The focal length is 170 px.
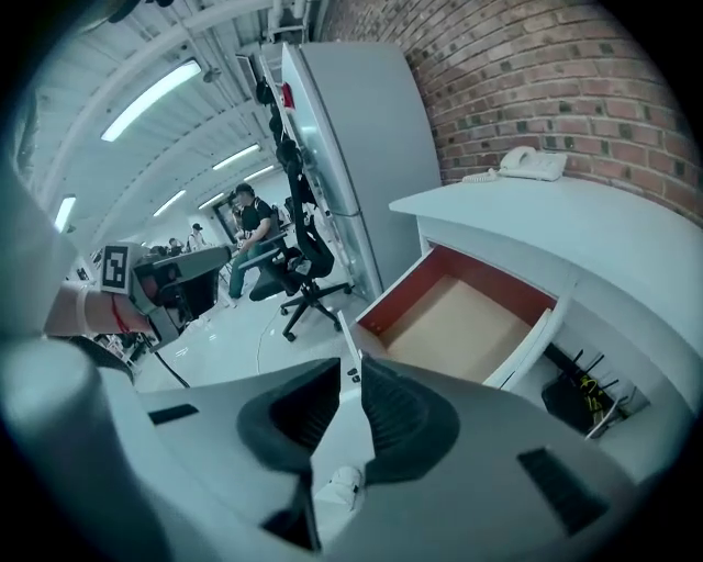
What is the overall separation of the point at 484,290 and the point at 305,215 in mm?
909

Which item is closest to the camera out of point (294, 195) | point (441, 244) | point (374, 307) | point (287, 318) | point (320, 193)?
point (441, 244)

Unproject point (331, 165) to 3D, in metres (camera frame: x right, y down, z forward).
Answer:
(-0.077, -0.446, 0.573)

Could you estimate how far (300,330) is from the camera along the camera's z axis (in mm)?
1181

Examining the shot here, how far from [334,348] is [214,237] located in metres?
5.326

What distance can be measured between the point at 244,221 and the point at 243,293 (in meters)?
1.069

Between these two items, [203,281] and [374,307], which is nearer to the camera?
[203,281]

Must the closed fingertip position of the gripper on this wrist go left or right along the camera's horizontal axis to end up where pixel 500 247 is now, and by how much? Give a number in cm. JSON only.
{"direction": "right", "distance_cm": 22.0}

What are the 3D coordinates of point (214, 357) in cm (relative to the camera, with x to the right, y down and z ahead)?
(-126.9, 73.2, 120.1)

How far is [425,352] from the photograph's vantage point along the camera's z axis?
13.60 inches

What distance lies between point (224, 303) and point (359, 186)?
250.5 cm

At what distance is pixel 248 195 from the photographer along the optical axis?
1.605 metres

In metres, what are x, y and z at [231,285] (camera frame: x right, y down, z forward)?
(-1.623, 0.096, 1.963)

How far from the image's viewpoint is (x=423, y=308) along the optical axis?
41.6 centimetres

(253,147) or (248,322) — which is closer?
(248,322)

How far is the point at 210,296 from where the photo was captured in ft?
0.680

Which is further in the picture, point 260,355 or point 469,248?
point 260,355

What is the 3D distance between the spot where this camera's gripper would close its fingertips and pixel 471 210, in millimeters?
251

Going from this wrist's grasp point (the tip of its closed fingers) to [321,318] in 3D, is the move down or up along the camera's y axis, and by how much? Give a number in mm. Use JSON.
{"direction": "down", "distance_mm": 249}

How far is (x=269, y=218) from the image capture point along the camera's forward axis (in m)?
1.788

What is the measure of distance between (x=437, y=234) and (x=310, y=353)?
0.972m

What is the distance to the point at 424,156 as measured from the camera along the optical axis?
0.642 metres

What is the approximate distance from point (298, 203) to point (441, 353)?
856 mm

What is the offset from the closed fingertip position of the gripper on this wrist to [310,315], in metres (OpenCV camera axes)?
(-0.320, 0.242, 1.187)

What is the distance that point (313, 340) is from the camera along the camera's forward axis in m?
1.061

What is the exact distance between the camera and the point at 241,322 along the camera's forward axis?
1554 millimetres

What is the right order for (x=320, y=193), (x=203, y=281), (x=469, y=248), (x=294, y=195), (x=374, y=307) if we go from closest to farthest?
(x=203, y=281), (x=469, y=248), (x=374, y=307), (x=294, y=195), (x=320, y=193)
